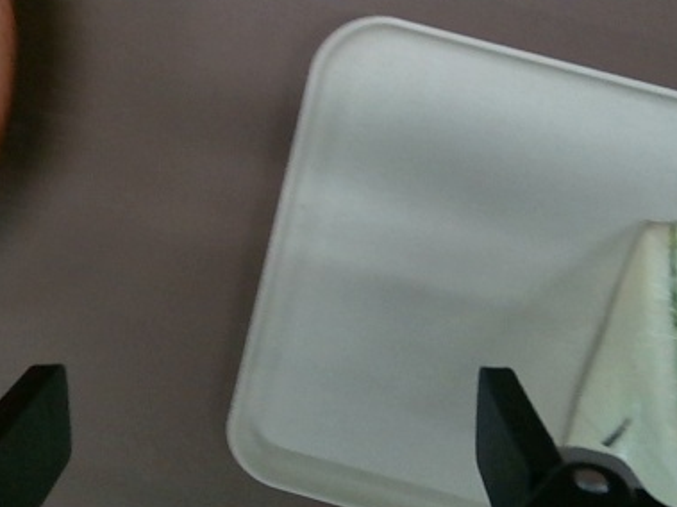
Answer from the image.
The gap from the gripper tips to the tray seen at (434, 199) is around 0.199 metres.
